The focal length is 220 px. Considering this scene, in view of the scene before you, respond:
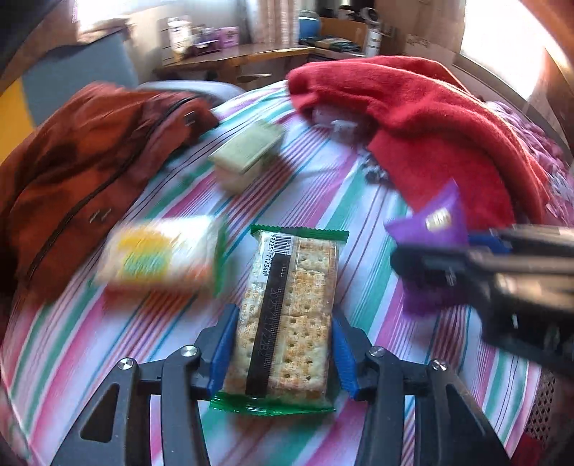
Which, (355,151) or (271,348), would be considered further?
(355,151)

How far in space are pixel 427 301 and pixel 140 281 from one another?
170 millimetres

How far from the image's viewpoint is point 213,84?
0.38 m

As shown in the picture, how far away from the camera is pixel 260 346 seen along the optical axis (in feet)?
0.31

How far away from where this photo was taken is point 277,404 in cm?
8.6

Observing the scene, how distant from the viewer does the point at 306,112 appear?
0.23 m

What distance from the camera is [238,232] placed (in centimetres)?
15.5

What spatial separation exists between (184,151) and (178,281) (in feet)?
0.51

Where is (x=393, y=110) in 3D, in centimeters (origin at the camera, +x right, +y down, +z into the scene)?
(11.2, -14.1, 16.8)

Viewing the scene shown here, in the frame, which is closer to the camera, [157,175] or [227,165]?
[227,165]

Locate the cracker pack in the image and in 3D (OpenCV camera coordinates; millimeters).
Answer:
(287,315), at (3, 31, 101)

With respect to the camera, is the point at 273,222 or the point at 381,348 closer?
the point at 381,348

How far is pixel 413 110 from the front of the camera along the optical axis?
146 millimetres

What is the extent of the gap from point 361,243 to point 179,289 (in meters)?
0.13

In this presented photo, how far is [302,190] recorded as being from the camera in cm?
17.8

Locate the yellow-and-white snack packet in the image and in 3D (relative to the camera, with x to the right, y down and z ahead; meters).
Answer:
(158, 251), at (-0.078, 0.000, 0.124)

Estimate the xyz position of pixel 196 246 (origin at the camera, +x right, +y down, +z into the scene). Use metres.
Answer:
(-0.052, -0.003, 0.127)

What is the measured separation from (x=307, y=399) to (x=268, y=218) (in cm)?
12.3

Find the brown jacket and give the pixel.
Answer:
[83, 179]

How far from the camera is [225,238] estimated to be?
0.493 feet
